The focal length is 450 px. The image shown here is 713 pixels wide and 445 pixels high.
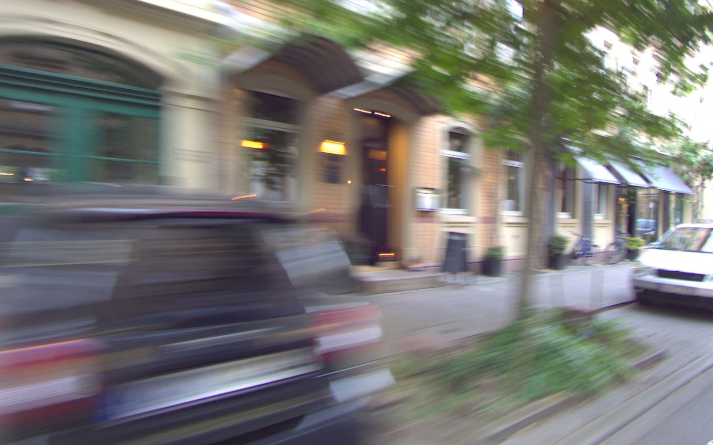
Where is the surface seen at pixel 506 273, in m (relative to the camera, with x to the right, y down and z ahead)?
(3.32, 1.09, 10.05)

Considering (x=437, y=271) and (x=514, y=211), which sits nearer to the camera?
(x=437, y=271)

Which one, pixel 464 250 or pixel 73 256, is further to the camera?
pixel 464 250

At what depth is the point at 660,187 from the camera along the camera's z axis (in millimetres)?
17418

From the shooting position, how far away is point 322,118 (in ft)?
24.4

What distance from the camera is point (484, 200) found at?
33.4 ft

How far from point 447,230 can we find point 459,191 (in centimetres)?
204

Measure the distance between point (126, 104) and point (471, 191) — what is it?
277 inches

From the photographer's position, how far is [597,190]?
1346 centimetres

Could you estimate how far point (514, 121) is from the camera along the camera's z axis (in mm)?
5928

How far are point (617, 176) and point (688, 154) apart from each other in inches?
189

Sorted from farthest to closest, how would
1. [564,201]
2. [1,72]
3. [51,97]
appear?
[564,201]
[51,97]
[1,72]

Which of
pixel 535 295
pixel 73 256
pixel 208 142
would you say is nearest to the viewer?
pixel 73 256

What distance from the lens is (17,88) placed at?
504 cm

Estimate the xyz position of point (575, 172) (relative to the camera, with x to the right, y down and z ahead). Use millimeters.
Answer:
(6323, -1386, 13056)

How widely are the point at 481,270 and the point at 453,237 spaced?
196cm

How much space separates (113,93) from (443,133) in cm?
600

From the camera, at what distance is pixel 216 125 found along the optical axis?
6.35 metres

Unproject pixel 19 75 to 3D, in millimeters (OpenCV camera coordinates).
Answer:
(-3728, -1566, 5021)

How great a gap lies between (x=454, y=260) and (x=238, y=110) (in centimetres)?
450

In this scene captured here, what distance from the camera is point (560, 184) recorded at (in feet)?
40.4

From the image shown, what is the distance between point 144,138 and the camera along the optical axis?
278 inches

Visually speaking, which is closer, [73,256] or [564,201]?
[73,256]
